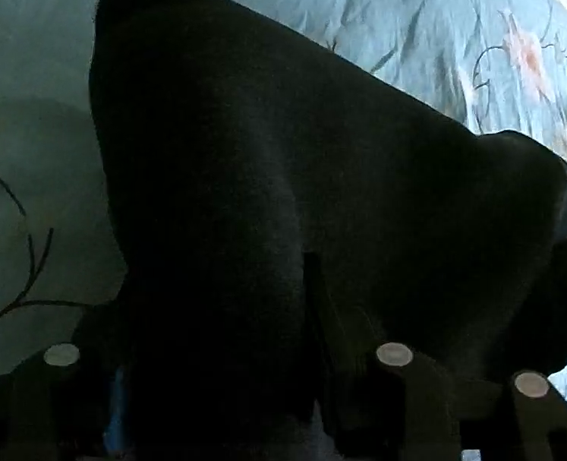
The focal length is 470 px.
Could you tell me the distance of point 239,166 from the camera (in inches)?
4.09

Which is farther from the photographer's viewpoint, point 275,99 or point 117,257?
point 117,257

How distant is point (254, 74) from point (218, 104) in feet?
0.066

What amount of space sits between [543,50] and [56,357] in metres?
0.541

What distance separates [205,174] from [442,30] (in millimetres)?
300

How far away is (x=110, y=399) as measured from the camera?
0.241 ft

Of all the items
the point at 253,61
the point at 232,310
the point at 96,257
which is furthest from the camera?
the point at 96,257

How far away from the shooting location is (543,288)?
170mm

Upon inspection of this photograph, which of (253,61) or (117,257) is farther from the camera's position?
(117,257)

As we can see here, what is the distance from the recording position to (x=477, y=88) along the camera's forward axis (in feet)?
1.082

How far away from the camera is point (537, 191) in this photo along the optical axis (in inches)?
6.57

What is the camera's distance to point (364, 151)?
0.481 feet

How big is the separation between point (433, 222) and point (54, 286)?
0.415ft

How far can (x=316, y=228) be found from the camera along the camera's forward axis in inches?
5.20

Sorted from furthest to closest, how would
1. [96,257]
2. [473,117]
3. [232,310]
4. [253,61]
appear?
[473,117] > [96,257] > [253,61] > [232,310]

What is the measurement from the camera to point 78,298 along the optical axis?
0.141 metres

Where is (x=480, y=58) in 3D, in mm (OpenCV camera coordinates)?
(172, -138, 354)

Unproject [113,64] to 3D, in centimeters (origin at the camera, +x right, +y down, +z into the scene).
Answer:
(-4.5, -4.3, 11.2)

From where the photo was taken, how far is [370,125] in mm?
151

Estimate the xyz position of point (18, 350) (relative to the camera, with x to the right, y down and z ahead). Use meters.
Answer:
(-0.079, 0.040, 0.124)

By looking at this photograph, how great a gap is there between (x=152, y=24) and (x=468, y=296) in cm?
12.8

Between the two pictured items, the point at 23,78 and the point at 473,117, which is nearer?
the point at 23,78

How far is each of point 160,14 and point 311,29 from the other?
15.0cm
